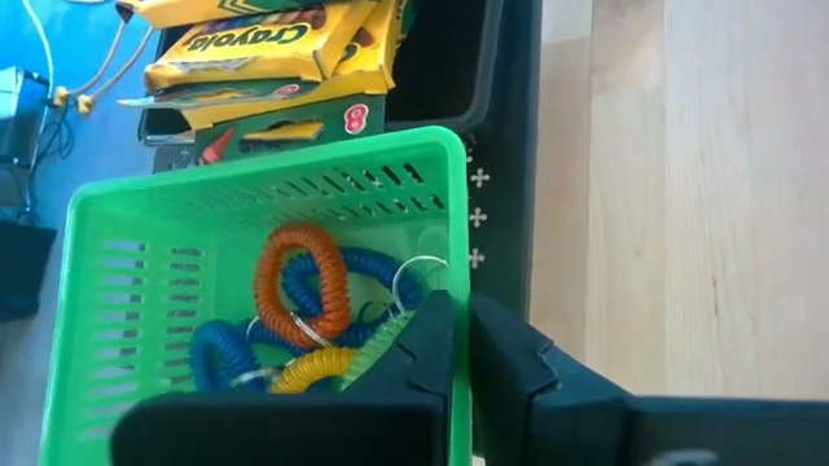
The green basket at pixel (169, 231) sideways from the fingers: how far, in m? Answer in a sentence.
Seen from the wrist camera, the green basket at pixel (169, 231) is offset from the fingertips by 0.104 meters left.
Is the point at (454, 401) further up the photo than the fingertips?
No.
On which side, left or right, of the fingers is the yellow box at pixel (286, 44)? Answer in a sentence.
With respect to the fingers, the yellow box at pixel (286, 44) is located on the left.
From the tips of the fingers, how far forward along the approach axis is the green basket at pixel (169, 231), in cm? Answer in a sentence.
To be level with the green basket at pixel (169, 231), the gripper must still advance 5.1 centimeters.
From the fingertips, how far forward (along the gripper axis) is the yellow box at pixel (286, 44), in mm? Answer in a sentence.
The gripper's remaining advance to be level with the yellow box at pixel (286, 44) is 38 millimeters.
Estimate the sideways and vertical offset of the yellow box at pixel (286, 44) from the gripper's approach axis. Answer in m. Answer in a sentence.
The alignment correction needed for the yellow box at pixel (286, 44) in the tool frame is 0.049 meters left and 0.067 meters up.
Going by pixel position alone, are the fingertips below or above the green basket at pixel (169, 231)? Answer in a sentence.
The fingertips appear below the green basket at pixel (169, 231) in the 2D image.
